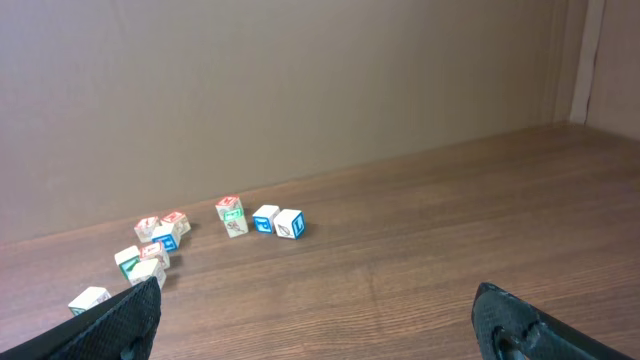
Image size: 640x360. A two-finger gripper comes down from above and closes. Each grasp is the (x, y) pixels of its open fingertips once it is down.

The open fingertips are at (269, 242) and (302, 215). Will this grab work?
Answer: Yes

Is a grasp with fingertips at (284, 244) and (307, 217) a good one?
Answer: Yes

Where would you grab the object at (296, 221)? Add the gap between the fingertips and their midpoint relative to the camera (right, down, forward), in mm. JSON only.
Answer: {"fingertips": [[284, 245], [306, 215]], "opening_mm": 72, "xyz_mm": [-30, 73, 464]}

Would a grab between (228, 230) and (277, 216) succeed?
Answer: No

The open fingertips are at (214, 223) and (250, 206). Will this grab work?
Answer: Yes

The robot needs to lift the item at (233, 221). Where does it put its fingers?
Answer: [[208, 227], [258, 210]]

